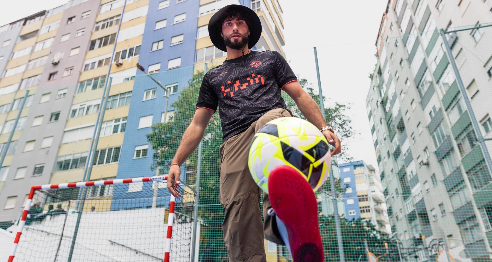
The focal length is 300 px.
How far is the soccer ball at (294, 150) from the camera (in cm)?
111.4
